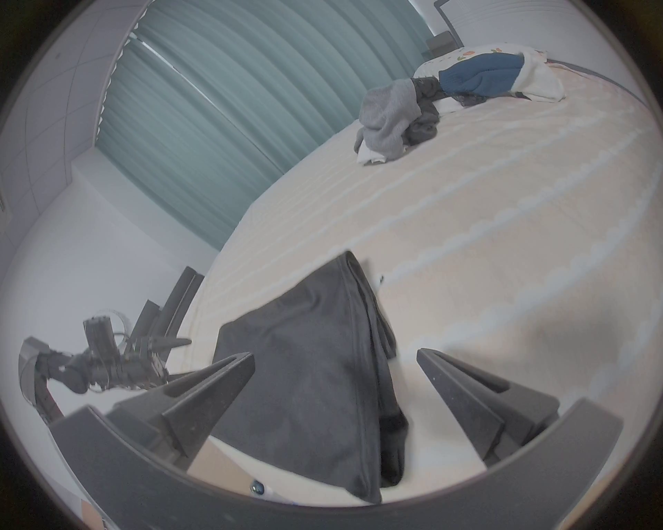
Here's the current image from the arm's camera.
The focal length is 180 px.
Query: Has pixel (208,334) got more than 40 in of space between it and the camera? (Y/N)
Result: N
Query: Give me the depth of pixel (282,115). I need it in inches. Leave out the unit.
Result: 44.7
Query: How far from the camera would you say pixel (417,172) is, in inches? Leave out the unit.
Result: 9.4
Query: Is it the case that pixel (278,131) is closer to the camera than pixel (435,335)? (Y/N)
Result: N
